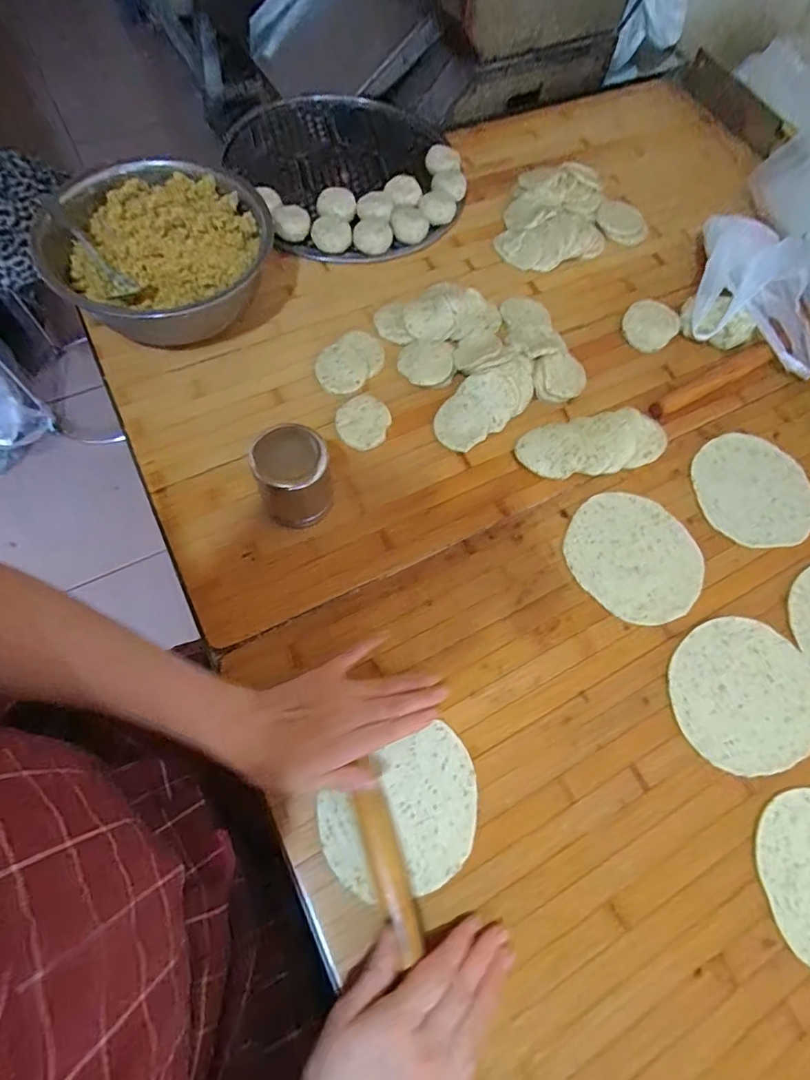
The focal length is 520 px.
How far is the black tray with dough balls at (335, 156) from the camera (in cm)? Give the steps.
Edge pixels: (227, 141), (445, 141)
True span ≈ 28.9 cm
Span in pixels = 445 - 227 = 218 px
Distance = focal length * true span / span in pixels = 520 * 28.9 / 218 = 68.9 cm
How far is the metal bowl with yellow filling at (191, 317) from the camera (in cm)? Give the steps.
Edge pixels: (32, 250), (272, 250)
True span ≈ 26.1 cm
Span in pixels = 272 - 32 = 240 px
Distance = focal length * true span / span in pixels = 520 * 26.1 / 240 = 56.5 cm
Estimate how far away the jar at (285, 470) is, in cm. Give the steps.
Edge pixels: (291, 423), (291, 528)
True span ≈ 9.5 cm
Span in pixels = 528 - 423 = 105 px
Distance = focal length * true span / span in pixels = 520 * 9.5 / 105 = 47.0 cm
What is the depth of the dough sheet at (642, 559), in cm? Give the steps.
Edge pixels: (564, 558), (704, 558)
True span ≈ 13.5 cm
Span in pixels = 704 - 564 = 140 px
Distance = focal length * true span / span in pixels = 520 * 13.5 / 140 = 50.1 cm
